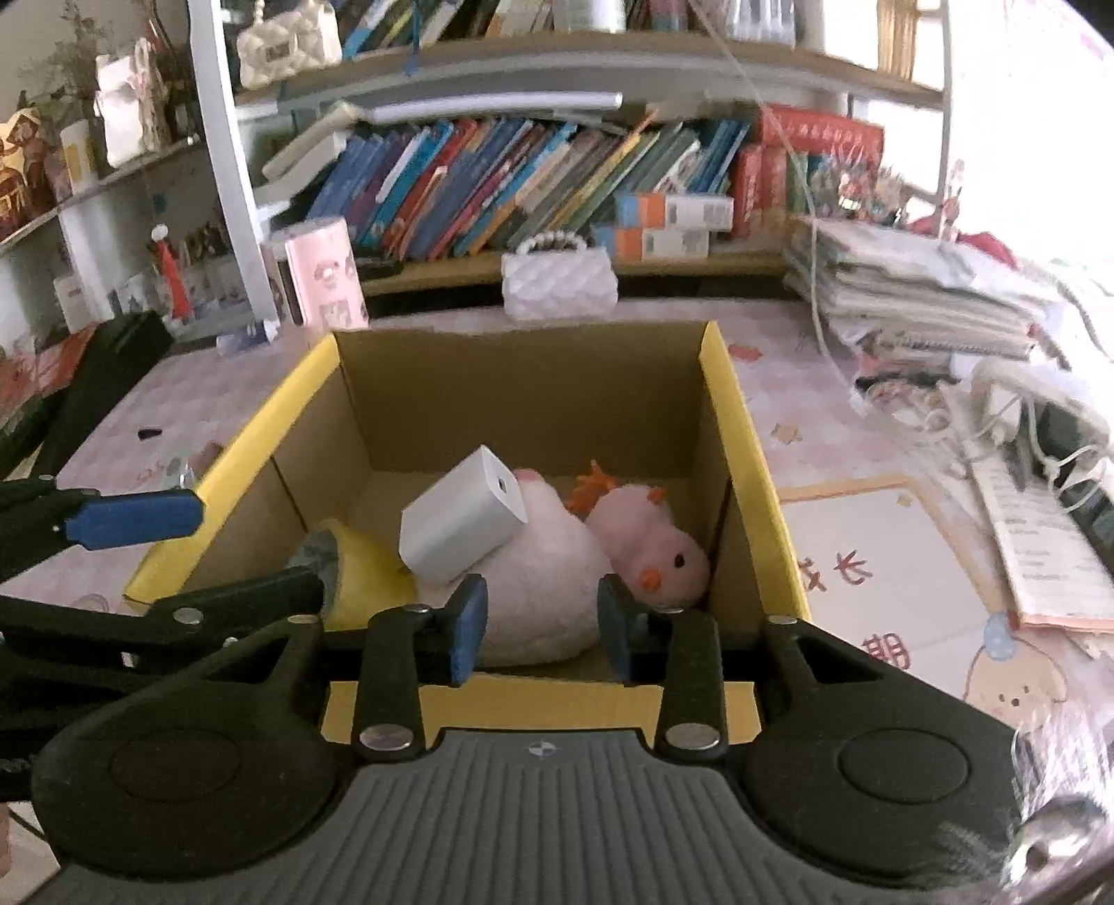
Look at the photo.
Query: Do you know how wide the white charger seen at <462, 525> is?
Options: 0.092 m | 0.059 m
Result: 0.059 m
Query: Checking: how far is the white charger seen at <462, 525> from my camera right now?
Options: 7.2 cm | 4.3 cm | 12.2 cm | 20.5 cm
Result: 20.5 cm
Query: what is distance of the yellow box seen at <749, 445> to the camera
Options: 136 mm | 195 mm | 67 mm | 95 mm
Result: 195 mm
